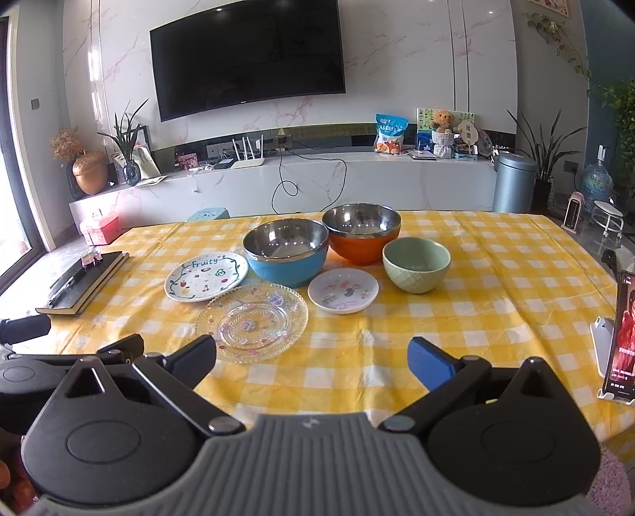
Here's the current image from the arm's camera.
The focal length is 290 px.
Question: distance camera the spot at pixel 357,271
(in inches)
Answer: Roughly 16 inches from the viewpoint.

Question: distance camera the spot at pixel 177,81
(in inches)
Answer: Roughly 55 inches from the viewpoint.

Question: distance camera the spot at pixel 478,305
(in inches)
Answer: Roughly 14 inches from the viewpoint.

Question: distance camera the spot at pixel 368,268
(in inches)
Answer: Roughly 17 inches from the viewpoint.

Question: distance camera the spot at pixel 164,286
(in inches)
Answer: Roughly 18 inches from the viewpoint.

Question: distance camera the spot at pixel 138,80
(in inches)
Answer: Roughly 57 inches from the viewpoint.

